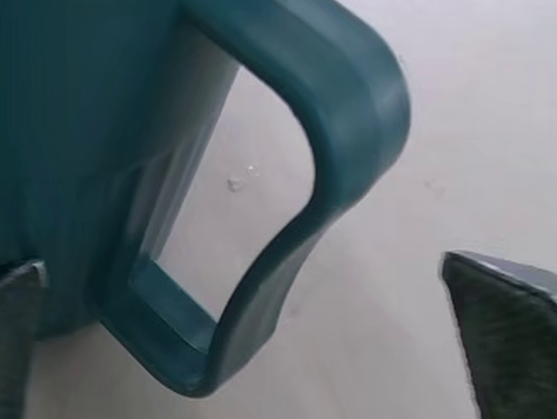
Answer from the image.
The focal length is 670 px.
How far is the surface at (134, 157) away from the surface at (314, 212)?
~2.9 cm.
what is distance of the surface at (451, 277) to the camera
~10.3 cm.
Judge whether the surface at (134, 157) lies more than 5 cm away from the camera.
Yes.
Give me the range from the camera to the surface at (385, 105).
~8.2 cm.
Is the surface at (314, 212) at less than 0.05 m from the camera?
No.
